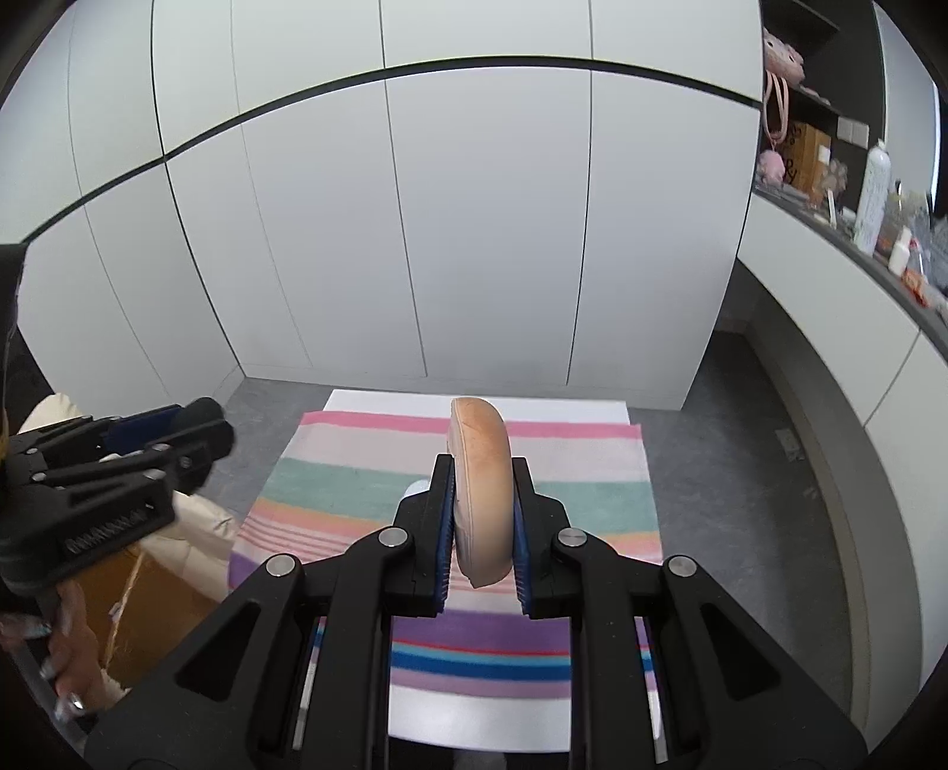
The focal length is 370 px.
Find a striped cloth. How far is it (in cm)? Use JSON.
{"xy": [337, 485], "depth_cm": 51.0}
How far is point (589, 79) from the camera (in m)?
0.57
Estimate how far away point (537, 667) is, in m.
0.31
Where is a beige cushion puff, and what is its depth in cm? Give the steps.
Pixel: (479, 442)
Edges: (455, 493), (513, 489)
Apparent size = √((513 - 455)² + (493 - 489)²) = 58 px
Real size ≈ 1.5 cm
Depth = focal length × real size / apparent size = 370 × 1.5 / 58 = 9.6 cm
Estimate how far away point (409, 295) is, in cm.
103.8
